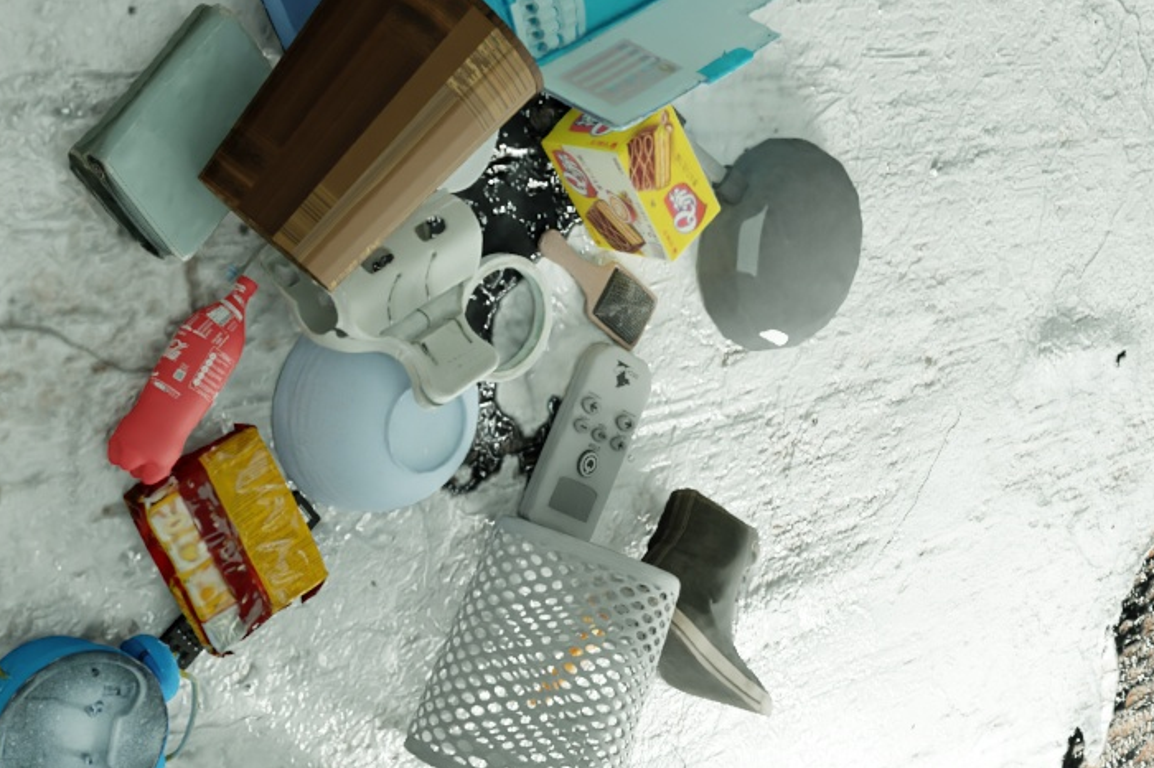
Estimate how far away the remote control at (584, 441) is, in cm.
116.6
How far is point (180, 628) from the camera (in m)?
1.00
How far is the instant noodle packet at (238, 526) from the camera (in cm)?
97.0
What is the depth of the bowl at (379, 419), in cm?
101.3
